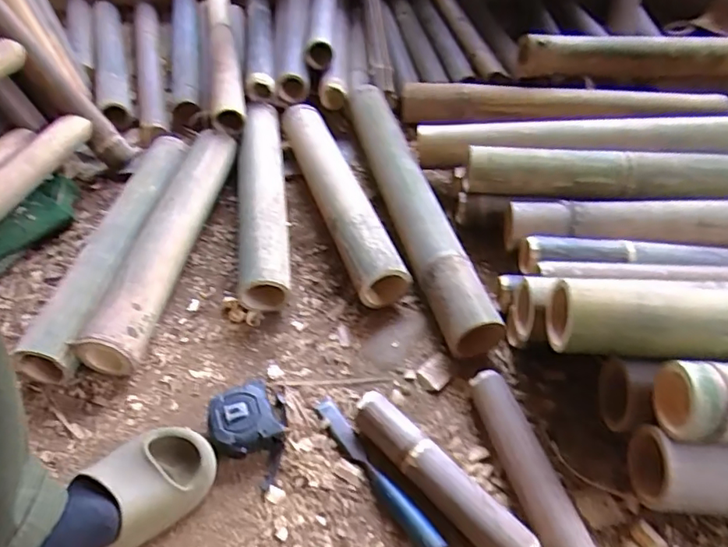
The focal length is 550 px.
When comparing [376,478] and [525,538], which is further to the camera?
[376,478]

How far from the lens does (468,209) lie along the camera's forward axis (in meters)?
0.92

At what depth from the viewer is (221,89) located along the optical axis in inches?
42.73

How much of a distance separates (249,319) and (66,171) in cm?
51.0

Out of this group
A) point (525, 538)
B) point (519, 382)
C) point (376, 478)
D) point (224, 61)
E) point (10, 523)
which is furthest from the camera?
point (224, 61)

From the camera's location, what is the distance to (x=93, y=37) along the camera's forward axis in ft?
4.38

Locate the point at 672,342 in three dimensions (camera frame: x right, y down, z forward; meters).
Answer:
(0.316, 0.071, 0.565)

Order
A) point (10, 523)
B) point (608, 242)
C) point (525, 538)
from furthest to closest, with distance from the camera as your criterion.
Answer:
point (608, 242) → point (525, 538) → point (10, 523)

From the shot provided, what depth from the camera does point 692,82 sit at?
3.878 ft

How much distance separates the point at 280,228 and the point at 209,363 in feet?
0.78

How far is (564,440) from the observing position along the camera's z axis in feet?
2.20

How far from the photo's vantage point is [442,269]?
2.491 ft

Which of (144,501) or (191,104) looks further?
(191,104)

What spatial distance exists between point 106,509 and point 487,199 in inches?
26.72

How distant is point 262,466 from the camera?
0.64 meters

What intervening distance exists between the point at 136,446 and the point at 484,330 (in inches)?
17.40

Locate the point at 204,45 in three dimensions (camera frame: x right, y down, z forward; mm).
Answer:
(-339, -484, 1167)

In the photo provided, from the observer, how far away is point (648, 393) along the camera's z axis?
1.883 feet

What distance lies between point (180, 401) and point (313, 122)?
581mm

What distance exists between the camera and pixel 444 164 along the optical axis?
1.01 meters

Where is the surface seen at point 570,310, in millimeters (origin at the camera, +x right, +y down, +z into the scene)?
(216, 39, 575)

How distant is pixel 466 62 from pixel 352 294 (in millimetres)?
763

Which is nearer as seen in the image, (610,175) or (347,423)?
(347,423)
